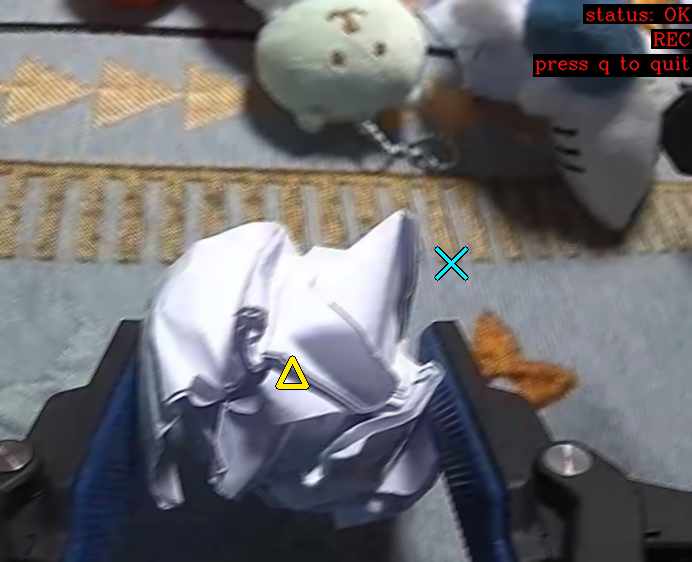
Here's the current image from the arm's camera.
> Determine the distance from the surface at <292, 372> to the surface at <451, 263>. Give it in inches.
3.6in.
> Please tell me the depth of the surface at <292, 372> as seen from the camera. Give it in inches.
3.6in.
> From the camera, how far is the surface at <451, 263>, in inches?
6.8in.
